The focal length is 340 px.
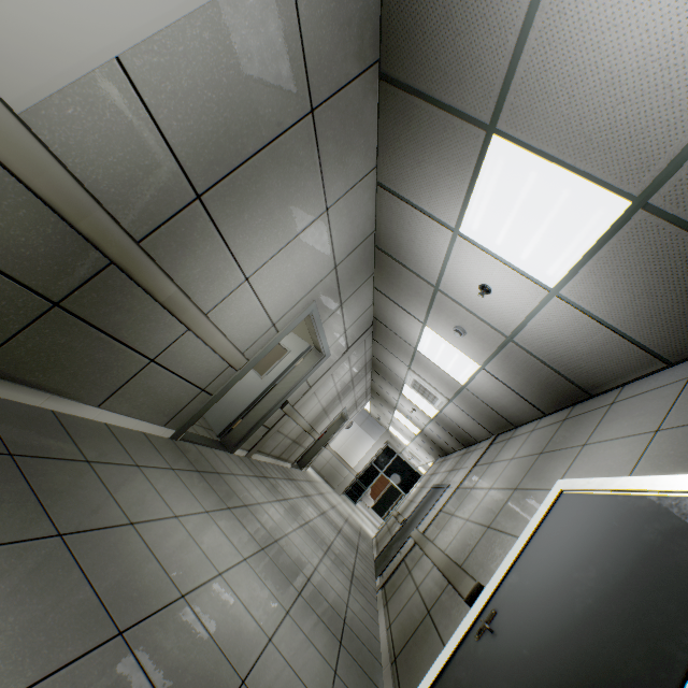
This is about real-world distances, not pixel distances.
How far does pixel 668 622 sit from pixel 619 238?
2044mm

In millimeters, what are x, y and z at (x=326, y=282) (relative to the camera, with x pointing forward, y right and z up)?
(4117, -212, 740)

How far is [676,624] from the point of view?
4.11ft

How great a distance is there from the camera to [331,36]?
2121mm

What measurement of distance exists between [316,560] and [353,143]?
15.1 feet

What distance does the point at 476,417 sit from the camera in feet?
20.6

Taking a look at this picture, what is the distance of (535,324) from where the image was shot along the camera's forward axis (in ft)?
11.0

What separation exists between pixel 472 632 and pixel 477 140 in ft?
11.2

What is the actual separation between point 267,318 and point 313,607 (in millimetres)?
2722

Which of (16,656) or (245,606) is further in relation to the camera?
(245,606)

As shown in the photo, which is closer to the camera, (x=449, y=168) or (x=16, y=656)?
(x=16, y=656)

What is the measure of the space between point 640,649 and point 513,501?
2.23m

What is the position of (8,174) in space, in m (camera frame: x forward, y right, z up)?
(1.41, -1.38, 0.70)

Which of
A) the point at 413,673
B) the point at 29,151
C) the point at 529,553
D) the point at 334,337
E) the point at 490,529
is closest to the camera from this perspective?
the point at 29,151

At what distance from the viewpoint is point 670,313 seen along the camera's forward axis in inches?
92.2

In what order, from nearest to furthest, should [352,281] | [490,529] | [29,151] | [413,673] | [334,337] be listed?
[29,151], [413,673], [490,529], [352,281], [334,337]

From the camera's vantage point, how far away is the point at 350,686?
8.07 ft

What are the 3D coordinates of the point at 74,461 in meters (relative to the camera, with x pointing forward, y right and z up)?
(2.03, -1.59, -0.69)

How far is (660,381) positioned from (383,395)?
26.1ft

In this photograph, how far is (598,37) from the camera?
1.63 m

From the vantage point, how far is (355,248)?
163 inches

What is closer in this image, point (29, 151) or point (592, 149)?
point (29, 151)

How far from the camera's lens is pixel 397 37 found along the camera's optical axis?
2301 mm
